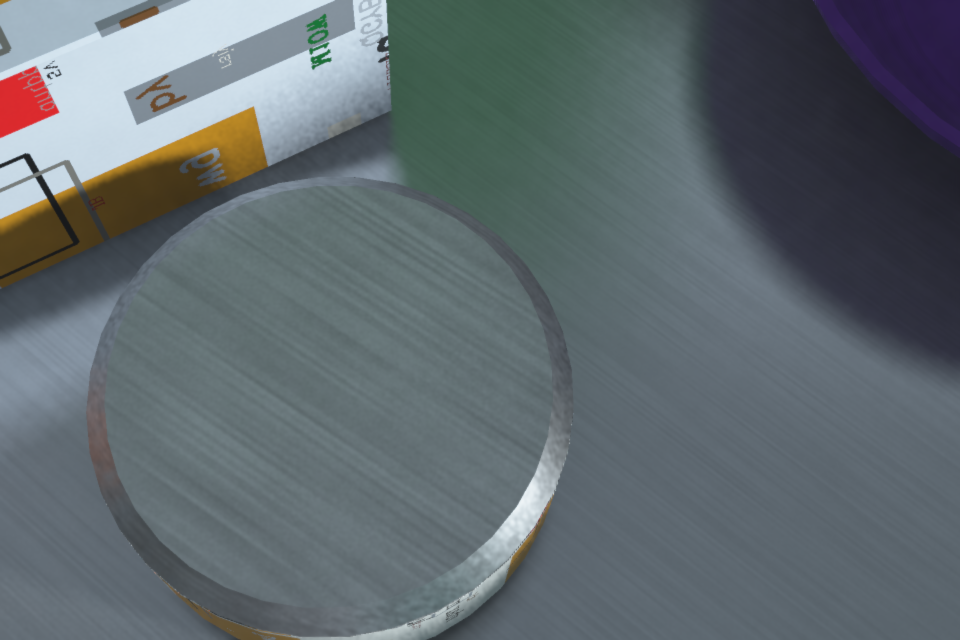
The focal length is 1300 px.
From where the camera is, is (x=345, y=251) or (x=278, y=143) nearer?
(x=345, y=251)

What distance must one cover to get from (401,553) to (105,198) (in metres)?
0.097

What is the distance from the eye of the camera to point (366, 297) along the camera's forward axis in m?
0.230

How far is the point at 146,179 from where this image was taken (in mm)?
258

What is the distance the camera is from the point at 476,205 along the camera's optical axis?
27.7cm

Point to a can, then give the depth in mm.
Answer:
[331,412], 222 mm

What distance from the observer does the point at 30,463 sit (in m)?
0.252

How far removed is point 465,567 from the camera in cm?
21.3

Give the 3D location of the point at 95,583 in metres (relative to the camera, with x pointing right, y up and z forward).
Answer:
(-0.072, -0.050, 0.244)

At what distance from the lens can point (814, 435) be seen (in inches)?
10.25

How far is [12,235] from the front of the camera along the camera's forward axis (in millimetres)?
251

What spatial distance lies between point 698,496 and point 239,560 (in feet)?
0.305

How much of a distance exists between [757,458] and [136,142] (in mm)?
135

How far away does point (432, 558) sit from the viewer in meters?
0.213

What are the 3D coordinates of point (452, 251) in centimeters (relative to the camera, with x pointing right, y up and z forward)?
(-0.5, 1.2, 23.4)

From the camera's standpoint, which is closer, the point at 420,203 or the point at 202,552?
the point at 202,552

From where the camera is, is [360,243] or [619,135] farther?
[619,135]
